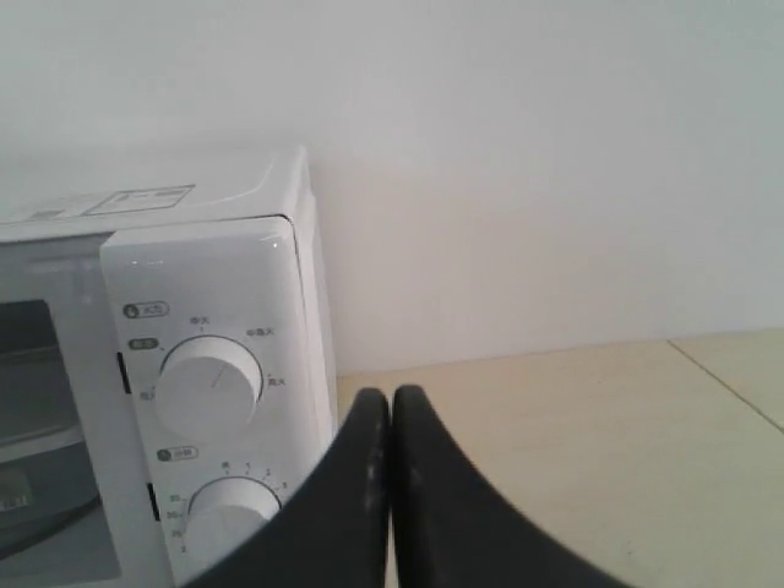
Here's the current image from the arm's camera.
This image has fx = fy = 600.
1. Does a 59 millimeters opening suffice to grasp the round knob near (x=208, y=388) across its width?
Yes
